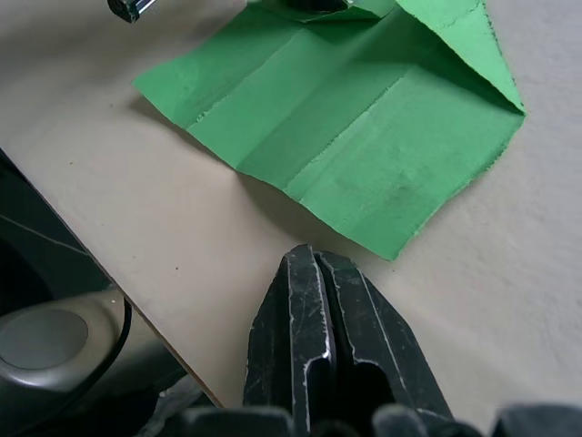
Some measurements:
(1) what is distance of pixel (169,97) to the camera
Report lengths in centimetres. Round it.
Solution: Roughly 15 centimeters.
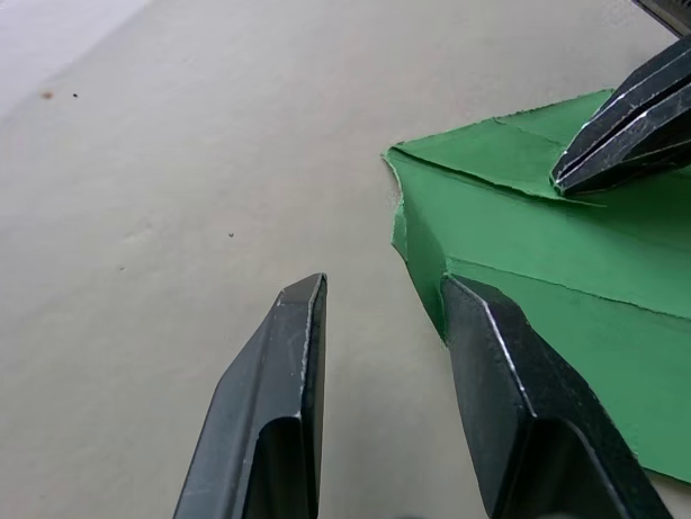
(2) what is distance of pixel (526,484) to the camera
Report lengths in centimetres. Round it.
Solution: Roughly 6 centimeters.
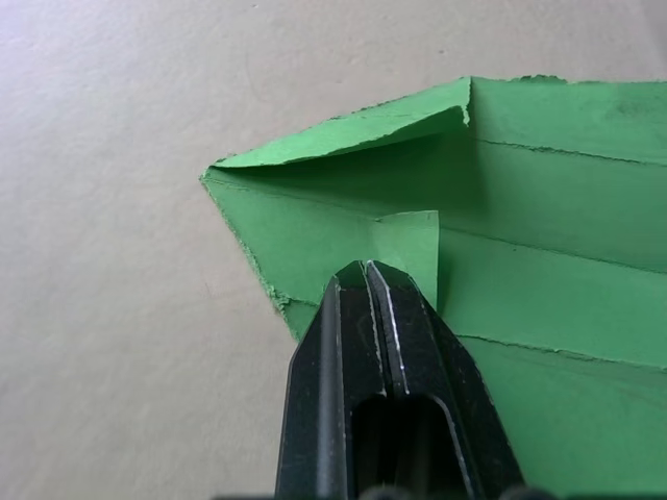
(3) what is distance of pixel (417,395) to the camera
Report lengths in centimetres. Round it.
Solution: Roughly 6 centimeters.
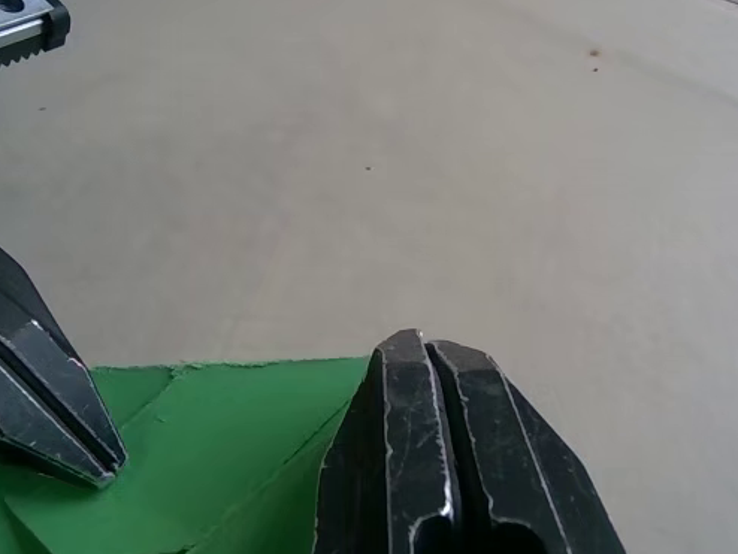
(4) what is distance of pixel (220,383) to the camera
Report lengths in centimetres. Round it.
Solution: Roughly 11 centimeters.
